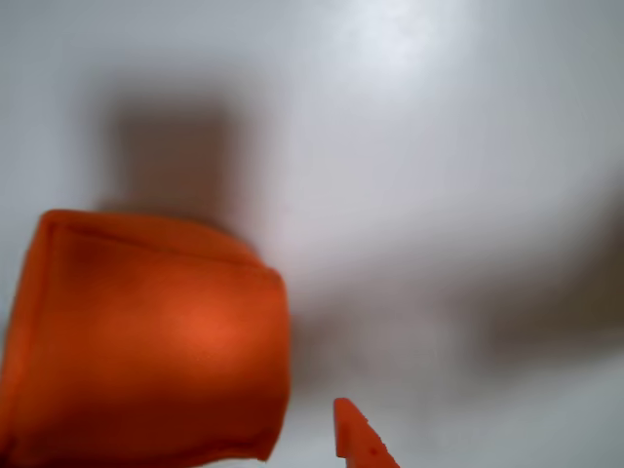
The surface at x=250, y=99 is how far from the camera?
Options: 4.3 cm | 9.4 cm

9.4 cm

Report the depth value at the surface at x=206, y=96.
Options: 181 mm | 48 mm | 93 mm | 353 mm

93 mm

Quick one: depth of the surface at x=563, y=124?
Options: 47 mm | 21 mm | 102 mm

102 mm

